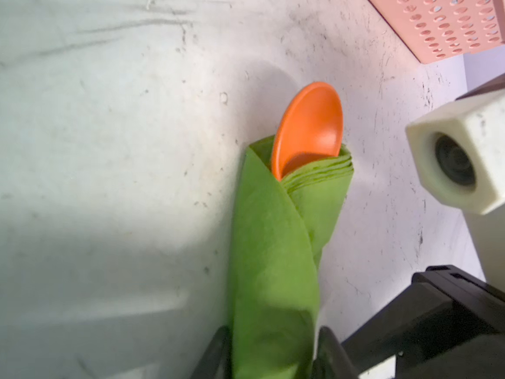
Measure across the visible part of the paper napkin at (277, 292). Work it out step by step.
Actual size ≈ 3.0 cm
Edge pixels: (229, 282), (319, 301)
Apparent size = √((319 - 229)² + (301 - 282)²) = 92 px
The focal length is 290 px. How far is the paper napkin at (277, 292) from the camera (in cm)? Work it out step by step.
Depth = focal length · actual size / apparent size = 290 · 3.0 / 92 = 9.5 cm
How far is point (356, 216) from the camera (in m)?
0.179
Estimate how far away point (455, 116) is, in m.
0.086
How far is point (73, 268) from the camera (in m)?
0.070
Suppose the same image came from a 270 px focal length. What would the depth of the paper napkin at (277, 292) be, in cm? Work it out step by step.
Depth = focal length · actual size / apparent size = 270 · 3.0 / 92 = 8.8 cm
